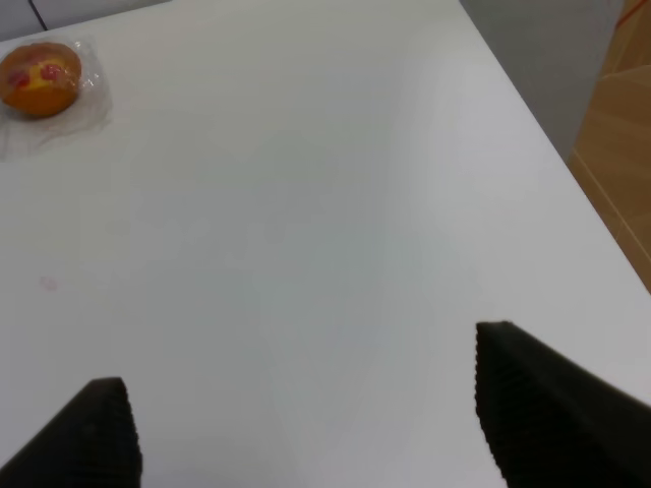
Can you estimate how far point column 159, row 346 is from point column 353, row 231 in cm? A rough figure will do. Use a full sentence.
In the real scene, point column 353, row 231 and point column 159, row 346 are separated by 15cm, point to point.
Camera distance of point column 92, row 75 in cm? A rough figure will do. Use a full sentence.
Seen from the camera, point column 92, row 75 lies at a depth of 56cm.
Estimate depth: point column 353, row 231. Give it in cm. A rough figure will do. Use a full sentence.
The scene depth at point column 353, row 231 is 42cm.
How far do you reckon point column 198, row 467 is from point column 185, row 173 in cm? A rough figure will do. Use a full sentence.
Point column 198, row 467 and point column 185, row 173 sit about 23cm from each other.
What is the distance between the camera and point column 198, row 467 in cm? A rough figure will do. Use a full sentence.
Measured from the camera, point column 198, row 467 is 33cm away.
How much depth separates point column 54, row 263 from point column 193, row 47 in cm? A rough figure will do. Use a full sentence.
Along the optical axis, point column 193, row 47 is offset behind point column 54, row 263 by 15cm.
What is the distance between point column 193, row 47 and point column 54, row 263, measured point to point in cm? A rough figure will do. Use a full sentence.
Point column 193, row 47 and point column 54, row 263 are 26cm apart.
